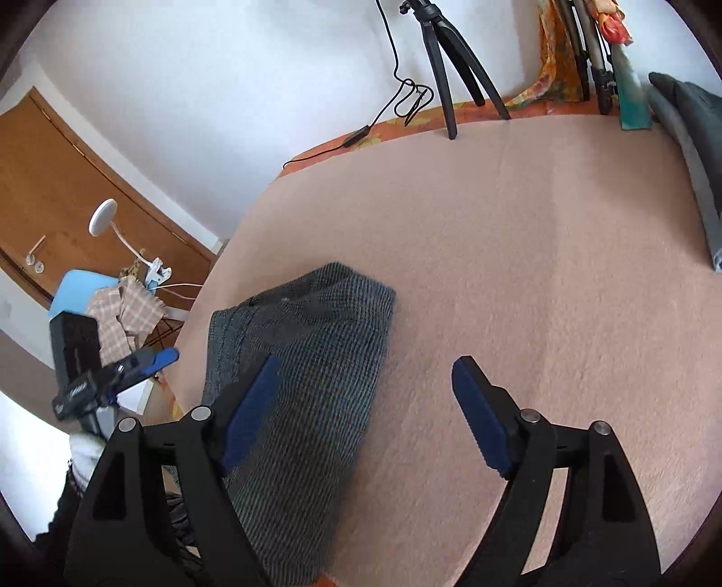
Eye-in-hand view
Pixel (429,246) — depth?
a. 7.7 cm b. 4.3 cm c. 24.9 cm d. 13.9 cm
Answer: c
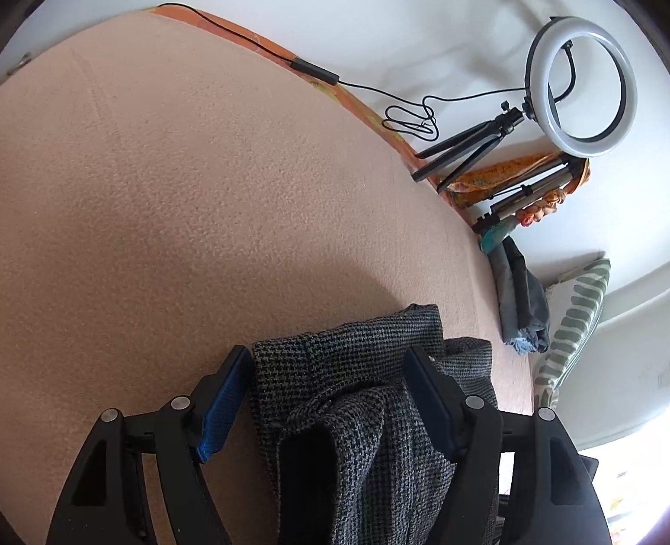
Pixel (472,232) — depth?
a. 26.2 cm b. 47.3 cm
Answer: b
